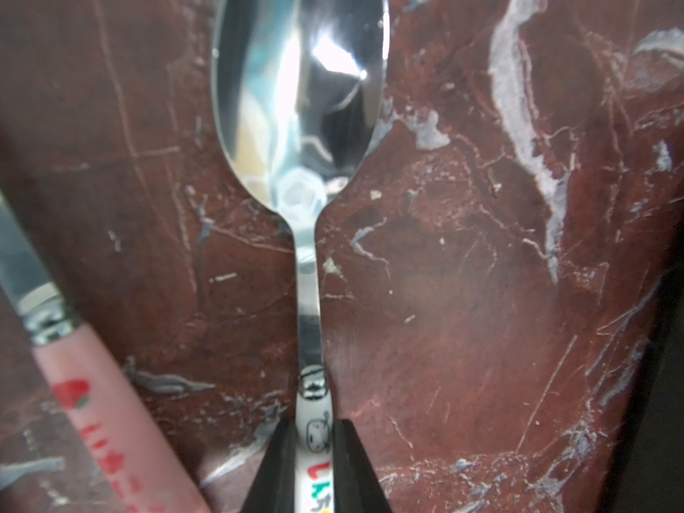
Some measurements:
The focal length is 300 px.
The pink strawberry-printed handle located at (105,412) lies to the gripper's left.
